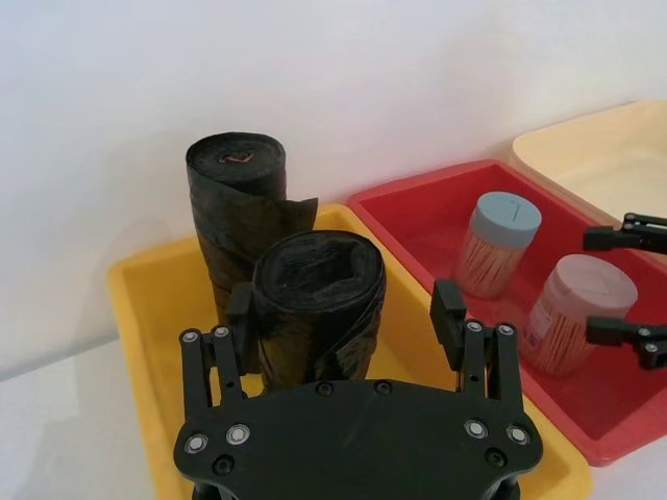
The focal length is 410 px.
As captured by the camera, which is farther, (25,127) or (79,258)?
(79,258)

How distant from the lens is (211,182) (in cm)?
18.2

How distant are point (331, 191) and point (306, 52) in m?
0.12

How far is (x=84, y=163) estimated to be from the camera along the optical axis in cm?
23.6

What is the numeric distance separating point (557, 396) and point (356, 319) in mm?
229

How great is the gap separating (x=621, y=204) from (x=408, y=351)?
39.5 centimetres

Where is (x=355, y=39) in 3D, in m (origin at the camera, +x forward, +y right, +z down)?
(0.279, 0.016, -0.145)

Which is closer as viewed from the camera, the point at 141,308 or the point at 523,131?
the point at 141,308

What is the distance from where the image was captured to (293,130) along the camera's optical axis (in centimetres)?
29.5

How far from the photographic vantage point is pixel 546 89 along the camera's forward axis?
0.43 meters

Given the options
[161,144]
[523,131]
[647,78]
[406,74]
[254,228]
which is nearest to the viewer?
[254,228]

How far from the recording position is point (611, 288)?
0.27 metres

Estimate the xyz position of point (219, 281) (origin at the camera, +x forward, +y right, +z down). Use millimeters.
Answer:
(222, -61, 16)

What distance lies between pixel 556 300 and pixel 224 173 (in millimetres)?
231

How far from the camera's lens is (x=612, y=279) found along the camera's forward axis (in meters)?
0.27

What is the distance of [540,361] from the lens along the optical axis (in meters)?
0.30

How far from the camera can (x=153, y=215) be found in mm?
275

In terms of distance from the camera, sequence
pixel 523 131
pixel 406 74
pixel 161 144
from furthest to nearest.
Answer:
pixel 523 131, pixel 406 74, pixel 161 144

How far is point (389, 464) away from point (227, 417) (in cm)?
4.3

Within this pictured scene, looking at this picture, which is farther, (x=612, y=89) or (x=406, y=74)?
(x=612, y=89)

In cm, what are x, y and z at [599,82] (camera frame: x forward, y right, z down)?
(48.3, 31.8, -20.1)

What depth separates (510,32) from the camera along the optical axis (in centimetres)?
35.5

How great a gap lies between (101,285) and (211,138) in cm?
15.1
